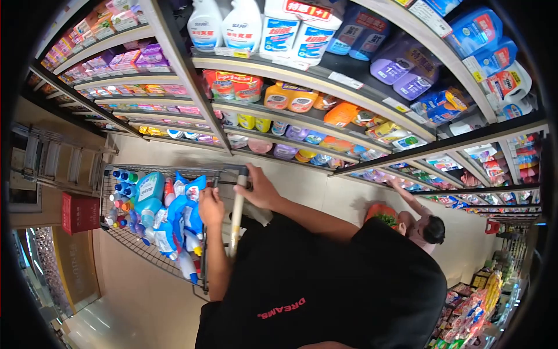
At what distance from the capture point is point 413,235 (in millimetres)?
1186

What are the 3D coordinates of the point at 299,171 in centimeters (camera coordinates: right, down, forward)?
(16.6, -6.1, 156.4)

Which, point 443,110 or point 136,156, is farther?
point 136,156

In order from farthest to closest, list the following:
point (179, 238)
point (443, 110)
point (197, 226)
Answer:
1. point (197, 226)
2. point (179, 238)
3. point (443, 110)

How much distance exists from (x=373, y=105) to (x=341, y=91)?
0.127 meters

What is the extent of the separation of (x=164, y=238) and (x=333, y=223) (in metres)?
0.603

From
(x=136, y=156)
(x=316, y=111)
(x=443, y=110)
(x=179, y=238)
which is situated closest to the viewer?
(x=443, y=110)

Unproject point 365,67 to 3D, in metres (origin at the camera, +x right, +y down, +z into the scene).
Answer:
(0.275, -0.362, 0.455)

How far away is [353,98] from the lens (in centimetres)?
45.3

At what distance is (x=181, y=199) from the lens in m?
0.602

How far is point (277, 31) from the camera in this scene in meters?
0.296

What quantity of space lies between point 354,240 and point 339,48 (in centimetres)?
53.6

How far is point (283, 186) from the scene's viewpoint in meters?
1.662

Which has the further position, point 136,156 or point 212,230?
point 136,156

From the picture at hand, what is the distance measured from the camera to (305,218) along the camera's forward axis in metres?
0.473

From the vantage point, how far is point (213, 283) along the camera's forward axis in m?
0.395

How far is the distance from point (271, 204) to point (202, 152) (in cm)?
121.3

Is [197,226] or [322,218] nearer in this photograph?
[322,218]

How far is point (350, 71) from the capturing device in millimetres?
436

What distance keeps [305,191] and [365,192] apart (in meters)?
0.692

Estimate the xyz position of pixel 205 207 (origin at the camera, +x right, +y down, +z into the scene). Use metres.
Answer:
(-0.225, 0.088, 0.502)

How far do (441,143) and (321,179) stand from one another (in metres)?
1.088

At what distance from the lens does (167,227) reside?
1.806ft
